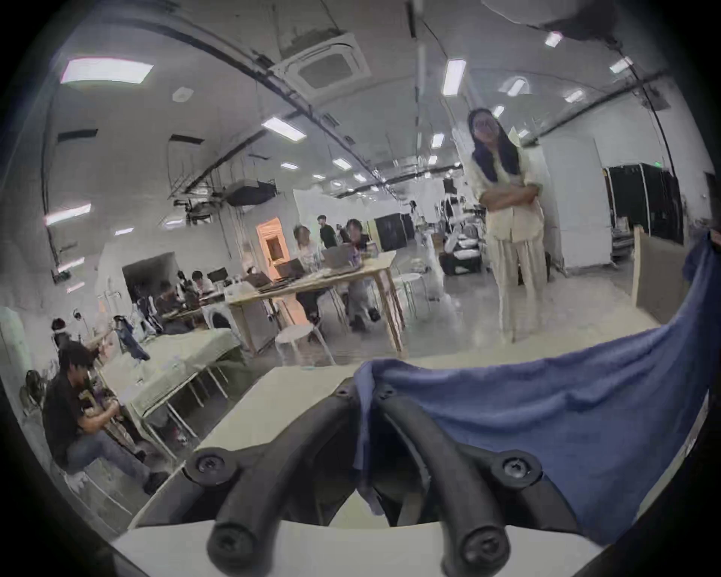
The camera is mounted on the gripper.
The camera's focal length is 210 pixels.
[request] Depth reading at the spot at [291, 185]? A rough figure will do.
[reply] around 6.8 m
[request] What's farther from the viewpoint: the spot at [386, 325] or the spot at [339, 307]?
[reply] the spot at [339, 307]
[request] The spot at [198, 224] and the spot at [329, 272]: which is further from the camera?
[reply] the spot at [198, 224]
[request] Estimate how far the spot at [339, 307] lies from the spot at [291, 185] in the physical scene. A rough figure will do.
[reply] around 6.0 m
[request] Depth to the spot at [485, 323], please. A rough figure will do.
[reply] around 1.7 m
